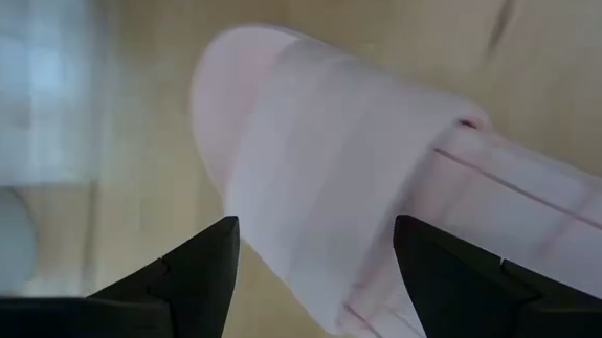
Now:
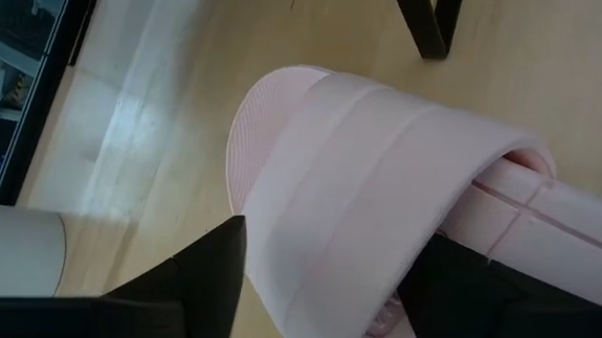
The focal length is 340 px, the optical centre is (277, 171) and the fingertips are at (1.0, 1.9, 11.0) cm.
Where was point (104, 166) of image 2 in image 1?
[42, 131]
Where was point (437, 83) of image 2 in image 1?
[351, 8]
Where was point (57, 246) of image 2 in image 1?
[22, 219]
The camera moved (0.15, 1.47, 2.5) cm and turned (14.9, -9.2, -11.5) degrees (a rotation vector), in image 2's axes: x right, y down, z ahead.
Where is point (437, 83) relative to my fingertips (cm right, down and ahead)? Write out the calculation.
Match in image 1: (351, 8)
Lens distortion: small
With the camera's turn undone = (351, 8) rotated by (-14.9, 9.2, 11.5) degrees = (424, 123)
Parallax in y = 123 - 83 = 40 px
Pixels from centre = 123 - 171 = -48 px
Depth = (focal length * move down - pixels from centre * move ahead) / parallax = (340 * 1.47 - (-48) * 2.5) / 40 = (499.8 - (-120)) / 40 = 619.8 / 40 = 15.5 cm
Right of the camera = (x - centre x) * depth / focal length = (437 - 277) * 15.5 / 340 = 7.3 cm
Down from the camera = (y - centre y) * depth / focal length = (83 - 171) * 15.5 / 340 = -4.0 cm
Offset = (right, down, depth) - fingertips = (7.3, -4.0, 15.5) - (1.0, 1.9, 11.0) = (6.3, -5.9, 4.5) cm
Would closing now pinch that exact spot? no
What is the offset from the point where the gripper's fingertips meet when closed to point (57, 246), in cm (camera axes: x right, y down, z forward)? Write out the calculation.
Match in image 1: (22, 219)
Lens distortion: small
With the camera's turn undone = (22, 219) rotated by (-14.9, 9.2, 11.5) degrees = (76, 259)
Parallax in x = 76 - 57 = 19 px
Pixels from centre = 76 - 277 = -201 px
Depth = (focal length * move right - pixels from centre * move ahead) / parallax = (340 * 0.15 - (-201) * 2.5) / 19 = (51 - (-502.5)) / 19 = 553.5 / 19 = 29.1 cm
Right of the camera ~ -19.1 cm
Down from the camera ~ 6.5 cm
Offset = (right, down, depth) - fingertips = (-19.1, 6.5, 29.1) - (1.0, 1.9, 11.0) = (-20.1, 4.6, 18.1) cm
Would closing now pinch that exact spot? no
